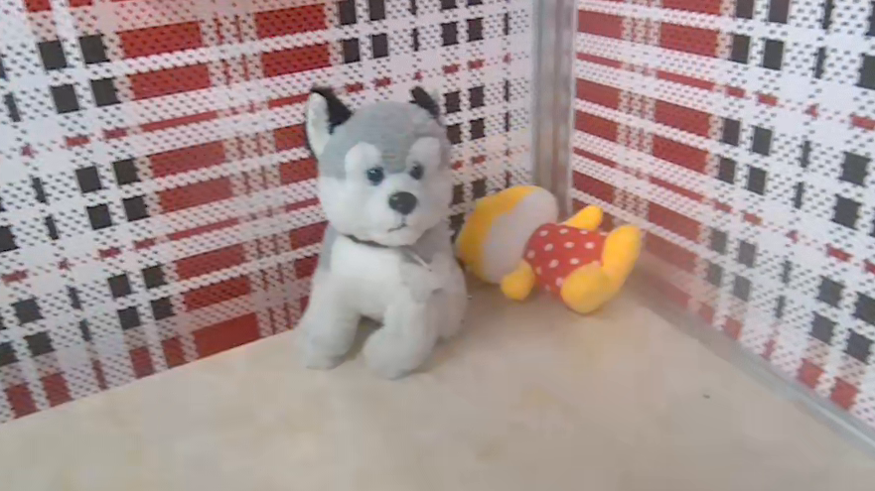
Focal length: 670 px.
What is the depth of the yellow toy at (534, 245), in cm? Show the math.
Actual size ≈ 17.1 cm
Opposite edges: (465, 223), (627, 276)
Size in pixels = √((627 − 465)² + (276 − 223)²) = 170 px
Depth = focal length × actual size / size in pixels = 670 × 17.1 / 170 = 67.4 cm
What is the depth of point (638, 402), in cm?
55.2
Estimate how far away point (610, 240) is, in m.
0.647
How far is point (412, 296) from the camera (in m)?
0.568
